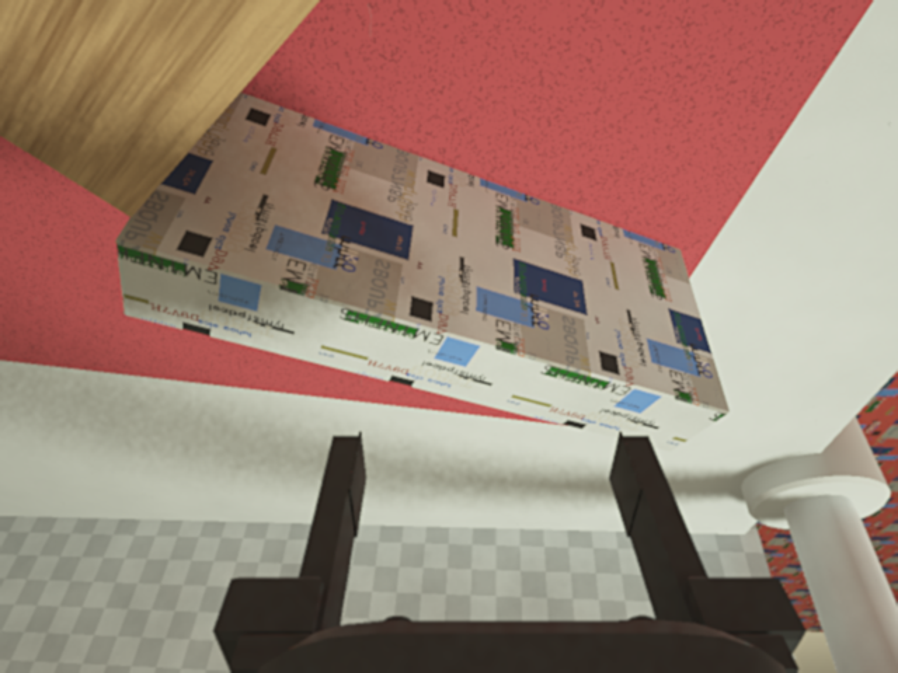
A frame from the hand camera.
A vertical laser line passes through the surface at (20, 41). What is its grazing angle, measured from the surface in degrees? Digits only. 90
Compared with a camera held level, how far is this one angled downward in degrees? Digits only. 39
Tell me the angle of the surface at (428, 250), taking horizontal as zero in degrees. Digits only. 90
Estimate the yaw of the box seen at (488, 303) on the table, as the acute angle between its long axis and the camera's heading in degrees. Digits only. 72
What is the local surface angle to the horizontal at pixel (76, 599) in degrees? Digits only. 90
